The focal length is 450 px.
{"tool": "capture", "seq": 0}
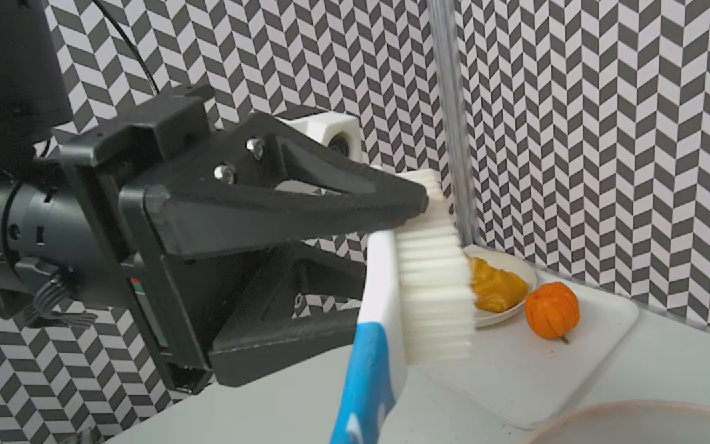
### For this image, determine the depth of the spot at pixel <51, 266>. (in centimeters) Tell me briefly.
About 15.8 centimetres.

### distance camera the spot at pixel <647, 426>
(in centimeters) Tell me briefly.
27.1 centimetres from the camera.

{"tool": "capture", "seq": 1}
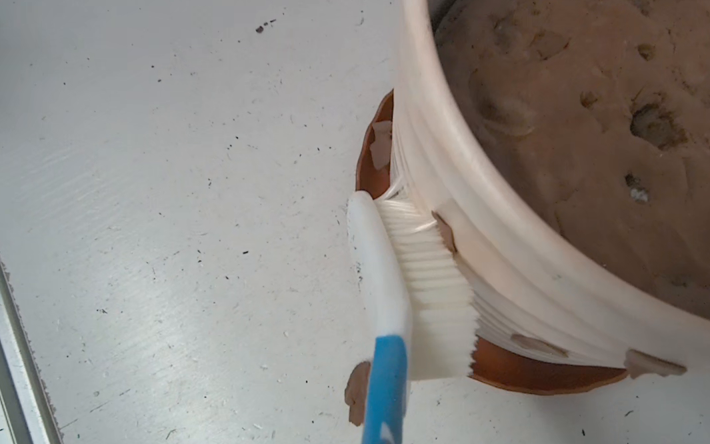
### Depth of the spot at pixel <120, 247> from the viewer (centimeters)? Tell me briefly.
I'd say 27.7 centimetres.

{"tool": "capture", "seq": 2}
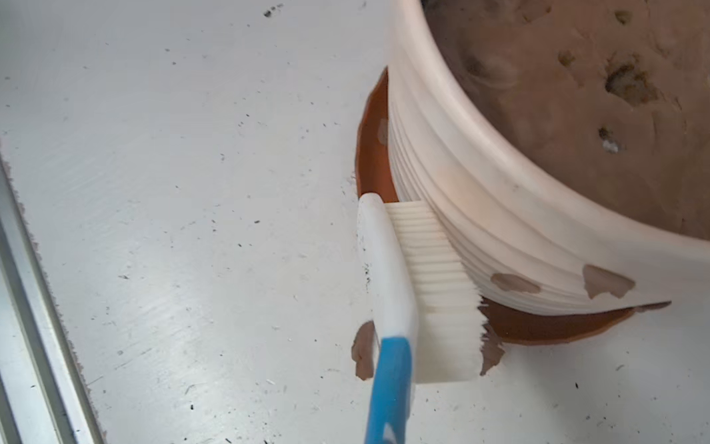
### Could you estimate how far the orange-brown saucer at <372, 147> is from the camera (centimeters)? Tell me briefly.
That's 28.2 centimetres.

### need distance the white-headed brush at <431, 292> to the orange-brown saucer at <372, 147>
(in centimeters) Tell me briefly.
About 16.9 centimetres.

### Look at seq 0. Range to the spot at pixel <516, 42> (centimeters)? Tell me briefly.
Somewhere near 66.9 centimetres.

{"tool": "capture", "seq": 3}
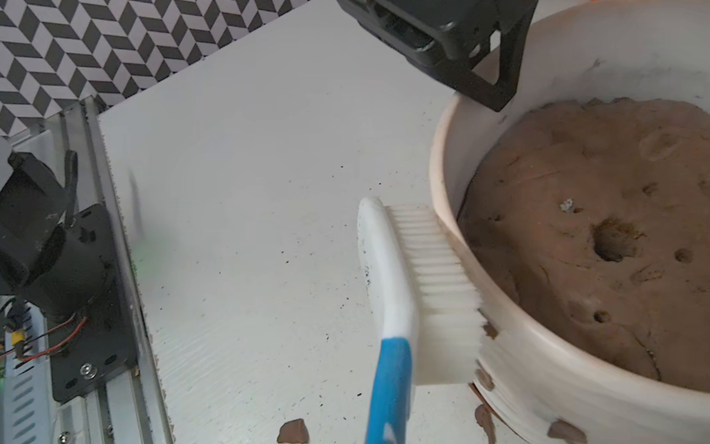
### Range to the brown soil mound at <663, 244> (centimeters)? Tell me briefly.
The brown soil mound at <663, 244> sits about 20.9 centimetres away.

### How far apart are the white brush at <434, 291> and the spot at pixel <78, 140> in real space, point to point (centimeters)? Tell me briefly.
My estimate is 54.8 centimetres.

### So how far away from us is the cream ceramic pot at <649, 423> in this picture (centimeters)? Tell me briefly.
About 14.4 centimetres from the camera.

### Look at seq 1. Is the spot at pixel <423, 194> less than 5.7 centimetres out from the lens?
No.

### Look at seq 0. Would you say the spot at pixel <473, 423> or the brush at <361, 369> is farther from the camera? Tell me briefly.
I'd go with the spot at pixel <473, 423>.

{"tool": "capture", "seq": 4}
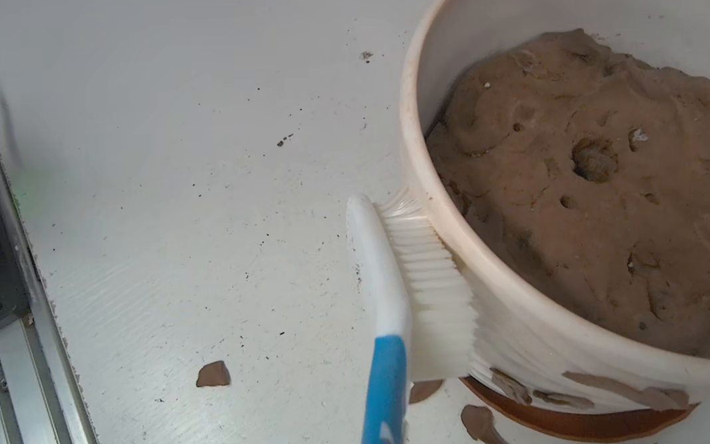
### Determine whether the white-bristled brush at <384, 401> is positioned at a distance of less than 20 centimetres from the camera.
Yes.

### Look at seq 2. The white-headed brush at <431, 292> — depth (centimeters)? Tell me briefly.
Approximately 12.4 centimetres.

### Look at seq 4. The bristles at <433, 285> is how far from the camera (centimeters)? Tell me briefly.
I'd say 13.1 centimetres.

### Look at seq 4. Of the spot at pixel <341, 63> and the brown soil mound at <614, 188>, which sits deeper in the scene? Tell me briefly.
Probably the spot at pixel <341, 63>.

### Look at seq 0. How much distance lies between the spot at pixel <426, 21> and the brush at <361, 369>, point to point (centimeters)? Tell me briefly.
About 78.2 centimetres.

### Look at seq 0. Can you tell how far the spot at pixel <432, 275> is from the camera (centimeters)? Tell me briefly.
It's roughly 13.5 centimetres from the lens.

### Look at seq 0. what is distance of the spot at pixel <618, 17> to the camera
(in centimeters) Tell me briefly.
The camera is 53.8 centimetres from the spot at pixel <618, 17>.

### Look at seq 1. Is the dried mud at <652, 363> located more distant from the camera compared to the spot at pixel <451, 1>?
No.

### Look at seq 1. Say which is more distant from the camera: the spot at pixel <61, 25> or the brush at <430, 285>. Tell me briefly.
The spot at pixel <61, 25> is the more distant one.

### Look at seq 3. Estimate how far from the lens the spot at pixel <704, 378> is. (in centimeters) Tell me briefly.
Depth: 17.6 centimetres.

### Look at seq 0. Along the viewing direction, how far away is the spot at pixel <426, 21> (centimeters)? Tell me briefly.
I'd estimate 78.5 centimetres.

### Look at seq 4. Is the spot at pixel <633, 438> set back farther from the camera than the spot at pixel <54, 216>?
No.

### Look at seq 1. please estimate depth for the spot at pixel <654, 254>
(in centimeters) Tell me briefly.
Approximately 16.0 centimetres.

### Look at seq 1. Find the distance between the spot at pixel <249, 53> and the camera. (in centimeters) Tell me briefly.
31.4 centimetres or so.

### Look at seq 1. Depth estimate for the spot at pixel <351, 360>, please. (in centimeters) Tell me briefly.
That's 26.6 centimetres.

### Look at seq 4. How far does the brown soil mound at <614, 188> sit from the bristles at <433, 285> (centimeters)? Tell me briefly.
I'd say 11.6 centimetres.

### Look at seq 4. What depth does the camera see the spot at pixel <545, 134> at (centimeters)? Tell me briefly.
Depth: 21.0 centimetres.

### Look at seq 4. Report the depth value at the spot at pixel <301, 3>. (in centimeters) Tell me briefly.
I'd say 43.9 centimetres.

